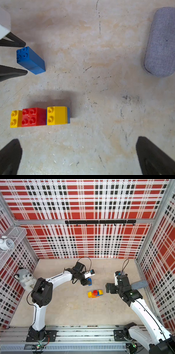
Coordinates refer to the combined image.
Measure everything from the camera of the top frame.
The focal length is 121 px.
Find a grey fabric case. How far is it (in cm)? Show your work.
Pixel: (164, 41)
Endpoints: (157, 76), (173, 7)
Apparent size = sqrt((173 - 157)^2 + (76 - 7)^2) = 71 px
Real size ≈ 16.2 cm
Distance from the camera = focal length * real size / apparent size = 121 * 16.2 / 71 = 27.6 cm
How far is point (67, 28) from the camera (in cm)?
37.2
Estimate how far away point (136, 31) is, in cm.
32.1
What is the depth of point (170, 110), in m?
0.25
